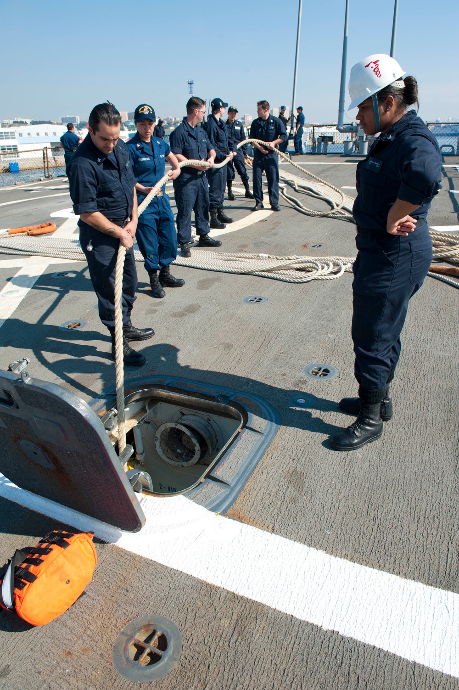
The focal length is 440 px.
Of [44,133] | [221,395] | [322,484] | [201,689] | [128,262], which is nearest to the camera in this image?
[201,689]

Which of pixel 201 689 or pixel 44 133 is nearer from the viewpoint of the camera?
pixel 201 689

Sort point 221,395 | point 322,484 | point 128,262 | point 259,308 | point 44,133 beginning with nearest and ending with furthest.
point 322,484 → point 221,395 → point 128,262 → point 259,308 → point 44,133

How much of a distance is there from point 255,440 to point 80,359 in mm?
1749

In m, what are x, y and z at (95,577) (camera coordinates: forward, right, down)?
(1.81, -0.55, 0.95)

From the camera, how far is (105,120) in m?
2.78

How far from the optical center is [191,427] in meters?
3.00

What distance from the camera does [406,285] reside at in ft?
7.22

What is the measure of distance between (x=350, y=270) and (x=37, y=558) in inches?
173

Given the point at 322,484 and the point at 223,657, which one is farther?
the point at 322,484

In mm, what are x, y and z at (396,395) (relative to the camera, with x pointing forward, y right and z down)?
(2840, 1078, 326)

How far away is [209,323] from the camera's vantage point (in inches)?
158

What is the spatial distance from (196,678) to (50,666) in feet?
1.67

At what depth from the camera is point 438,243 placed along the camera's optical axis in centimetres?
541

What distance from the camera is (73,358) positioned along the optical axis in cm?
352

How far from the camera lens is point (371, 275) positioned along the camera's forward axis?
7.25 feet

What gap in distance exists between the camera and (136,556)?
188cm

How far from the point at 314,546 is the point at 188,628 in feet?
2.00

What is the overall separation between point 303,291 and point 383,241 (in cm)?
251

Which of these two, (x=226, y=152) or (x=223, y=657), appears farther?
(x=226, y=152)

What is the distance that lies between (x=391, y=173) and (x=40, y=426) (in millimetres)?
1822

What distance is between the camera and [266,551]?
73.4 inches

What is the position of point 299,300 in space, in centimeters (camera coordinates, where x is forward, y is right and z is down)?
(441, 71, -44)
